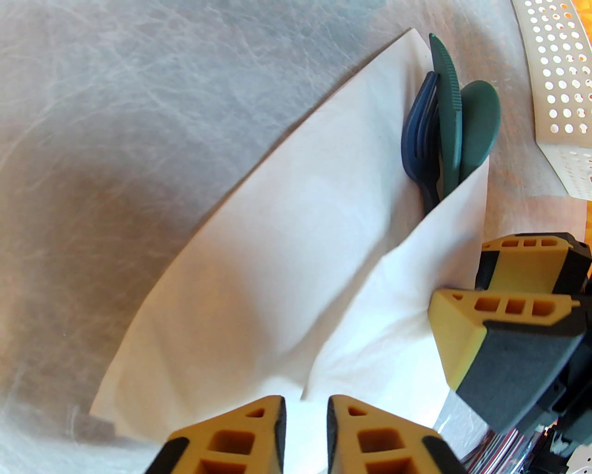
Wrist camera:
Question: Straight-line distance, the point at (265,248) to the point at (177,376)?
[1] 0.11 meters
[2] 0.05 meters
Answer: 2

Question: How far into the scene is the point at (206,407), counting from the camera?
[1] 0.20 meters
[2] 0.02 meters
[3] 0.04 meters
[4] 0.09 meters
Answer: 4

Question: Distance between the point at (206,407) and the point at (275,392) please
[1] 0.03 meters
[2] 0.04 meters
Answer: 1

Question: Guess how far the point at (177,376) is from the lens.
[1] 0.09 meters
[2] 0.16 meters
[3] 0.05 meters
Answer: 1

Question: Estimate the camera's range to the point at (171,302).
[1] 0.04 meters
[2] 0.17 meters
[3] 0.36 meters
[4] 0.08 meters
Answer: 4

Question: The point at (279,11) from the point at (171,302), distance?
[1] 0.10 meters
[2] 0.15 meters
Answer: 1

